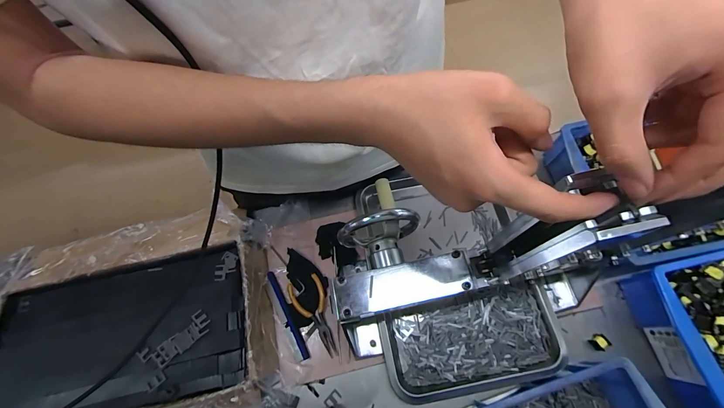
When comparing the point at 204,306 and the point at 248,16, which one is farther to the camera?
the point at 204,306

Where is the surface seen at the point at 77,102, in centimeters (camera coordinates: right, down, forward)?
(-19.7, -7.0, 21.4)

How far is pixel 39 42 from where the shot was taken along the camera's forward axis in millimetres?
204

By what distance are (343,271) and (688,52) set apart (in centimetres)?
43.3

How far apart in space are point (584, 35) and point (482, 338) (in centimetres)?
40.8

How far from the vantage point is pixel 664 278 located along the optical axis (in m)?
0.41

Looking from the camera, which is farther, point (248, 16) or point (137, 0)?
point (248, 16)

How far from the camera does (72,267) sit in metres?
0.48

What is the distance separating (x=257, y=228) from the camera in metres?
0.50

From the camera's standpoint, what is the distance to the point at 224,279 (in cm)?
47.2

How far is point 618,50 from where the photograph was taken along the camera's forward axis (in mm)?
158

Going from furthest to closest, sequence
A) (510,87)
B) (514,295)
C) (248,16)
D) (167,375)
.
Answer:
(514,295), (167,375), (248,16), (510,87)

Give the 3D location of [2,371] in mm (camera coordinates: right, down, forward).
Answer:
(-507, 236, 436)

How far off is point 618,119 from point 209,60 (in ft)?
0.92

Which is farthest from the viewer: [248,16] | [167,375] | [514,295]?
[514,295]

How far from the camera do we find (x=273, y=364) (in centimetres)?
45.0

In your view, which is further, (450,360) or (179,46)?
(450,360)

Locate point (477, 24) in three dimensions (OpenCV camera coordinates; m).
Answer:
(0.198, -0.307, 0.530)

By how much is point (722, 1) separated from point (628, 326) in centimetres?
49.4

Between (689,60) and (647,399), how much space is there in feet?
1.32

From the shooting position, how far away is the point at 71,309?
0.47 m

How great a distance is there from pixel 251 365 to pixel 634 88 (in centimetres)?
46.7

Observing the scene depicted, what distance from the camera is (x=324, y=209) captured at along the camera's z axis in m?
0.56
